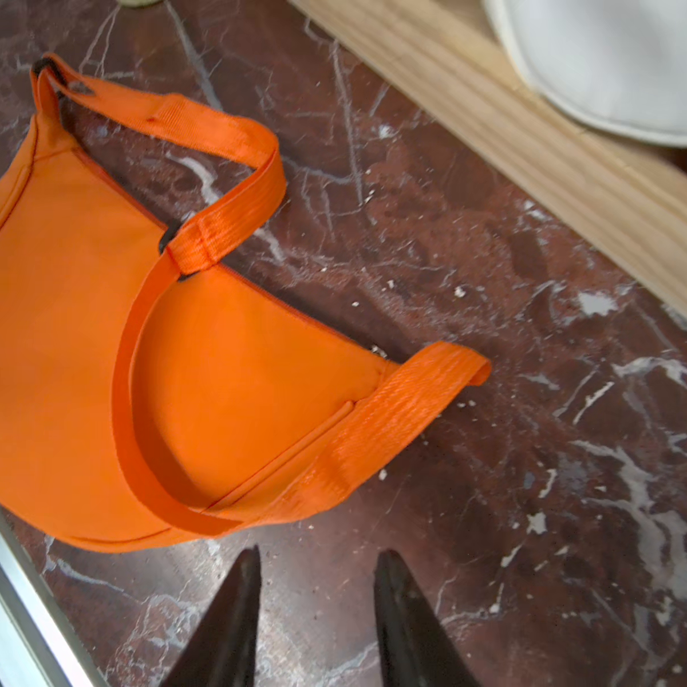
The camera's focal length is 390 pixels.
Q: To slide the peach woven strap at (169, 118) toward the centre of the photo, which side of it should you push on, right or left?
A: left
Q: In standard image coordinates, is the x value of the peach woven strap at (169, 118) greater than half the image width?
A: no
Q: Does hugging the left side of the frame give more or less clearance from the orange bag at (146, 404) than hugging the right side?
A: less
